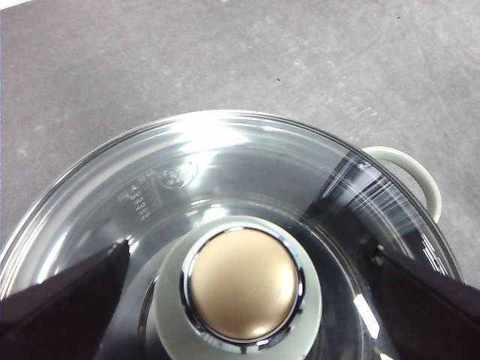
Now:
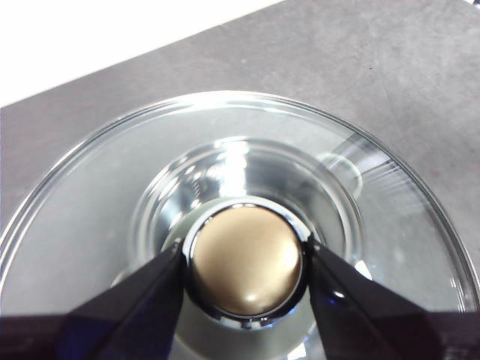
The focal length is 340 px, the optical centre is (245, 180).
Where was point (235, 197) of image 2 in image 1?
moved
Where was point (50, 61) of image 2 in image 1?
out of view
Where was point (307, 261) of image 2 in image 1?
on the gripper
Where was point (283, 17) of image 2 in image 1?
out of view
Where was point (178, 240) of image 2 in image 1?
moved
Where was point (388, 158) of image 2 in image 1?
moved
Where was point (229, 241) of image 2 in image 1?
moved
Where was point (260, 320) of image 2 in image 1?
moved
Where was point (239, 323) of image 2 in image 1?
moved
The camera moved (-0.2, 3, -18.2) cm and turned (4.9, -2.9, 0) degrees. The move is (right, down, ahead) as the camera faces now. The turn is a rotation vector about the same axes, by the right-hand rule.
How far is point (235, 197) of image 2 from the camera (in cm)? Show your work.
Same point in image 1: it moved, so can't triangulate
Estimated depth ≈ 12.7 cm
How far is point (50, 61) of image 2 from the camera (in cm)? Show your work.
Same point in image 1: out of view, so can't triangulate
Estimated depth ≈ 59.5 cm
